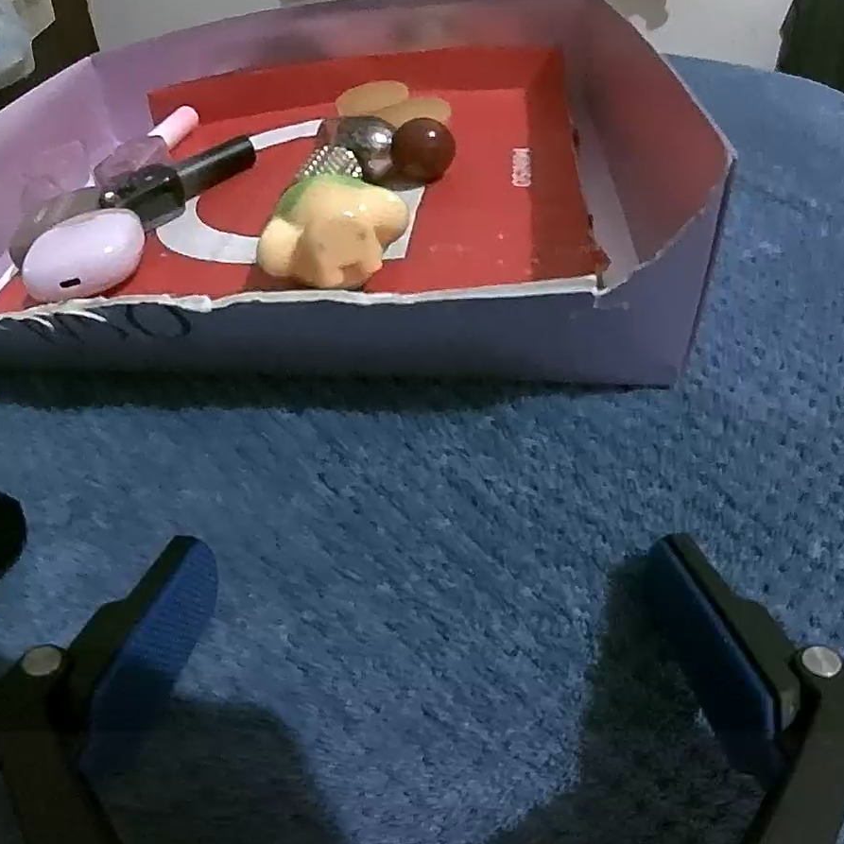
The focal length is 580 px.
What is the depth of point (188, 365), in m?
0.158
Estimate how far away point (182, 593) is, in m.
0.095
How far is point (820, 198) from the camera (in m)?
0.220
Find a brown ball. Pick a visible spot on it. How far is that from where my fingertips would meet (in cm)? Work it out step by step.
Where the fingertips would meet: pixel (434, 542), depth ≈ 12.9 cm
Brown ball: pixel (424, 146), depth ≈ 22.0 cm
Forward = object depth − fingertip depth = 22.0 − 12.9 = 9.1 cm
Right of the fingertips ≈ -0.3 cm
Down from the fingertips ≈ -13.2 cm
Straight-line distance = √(forward² + right² + down²) = √(9.1² + (-0.3)² + (-13.2)²) = 16.0 cm
